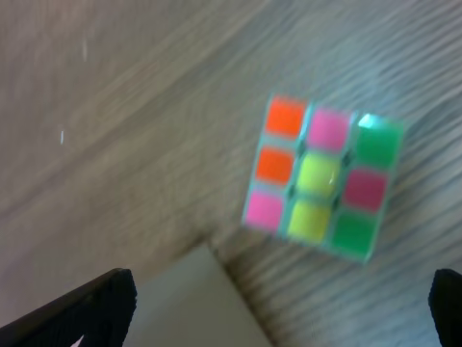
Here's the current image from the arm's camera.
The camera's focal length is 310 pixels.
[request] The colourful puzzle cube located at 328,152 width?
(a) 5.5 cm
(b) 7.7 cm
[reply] (a) 5.5 cm
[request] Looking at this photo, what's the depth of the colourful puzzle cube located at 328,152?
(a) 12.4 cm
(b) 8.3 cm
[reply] (a) 12.4 cm
